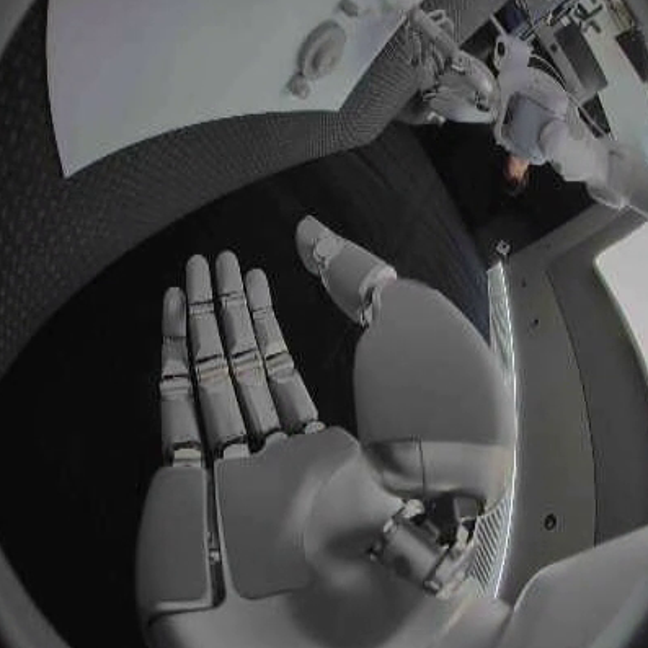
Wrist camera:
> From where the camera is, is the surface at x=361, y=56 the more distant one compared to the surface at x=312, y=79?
Yes
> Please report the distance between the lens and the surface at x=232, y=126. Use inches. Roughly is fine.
7 inches
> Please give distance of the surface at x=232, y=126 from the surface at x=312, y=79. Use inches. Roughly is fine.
4 inches
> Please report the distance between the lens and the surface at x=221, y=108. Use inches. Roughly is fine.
6 inches
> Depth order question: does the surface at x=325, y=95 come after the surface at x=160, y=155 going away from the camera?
Yes
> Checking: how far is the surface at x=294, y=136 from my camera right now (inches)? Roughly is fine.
12 inches
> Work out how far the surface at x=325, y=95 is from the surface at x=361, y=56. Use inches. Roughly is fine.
3 inches
